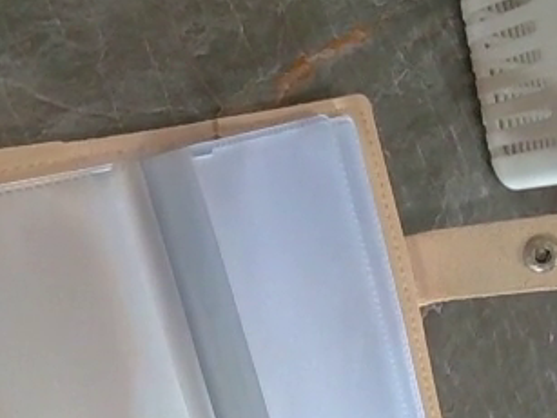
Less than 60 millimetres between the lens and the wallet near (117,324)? no
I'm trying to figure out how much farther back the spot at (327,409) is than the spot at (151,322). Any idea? Roughly 34 millimetres farther from the camera.
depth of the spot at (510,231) Maybe 209 millimetres.
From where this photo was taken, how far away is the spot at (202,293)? The camera is 137 millimetres from the spot at (202,293).
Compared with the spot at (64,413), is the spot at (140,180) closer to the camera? no
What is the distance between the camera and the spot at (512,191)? It's roughly 285 millimetres from the lens.
